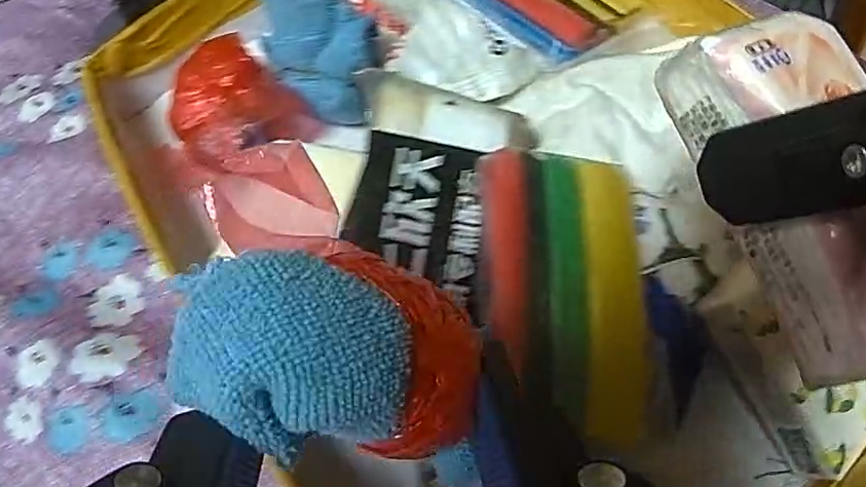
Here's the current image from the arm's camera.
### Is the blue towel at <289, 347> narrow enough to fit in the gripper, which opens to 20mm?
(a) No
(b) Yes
(a) No

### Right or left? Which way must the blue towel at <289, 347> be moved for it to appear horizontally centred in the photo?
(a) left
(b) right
(b) right

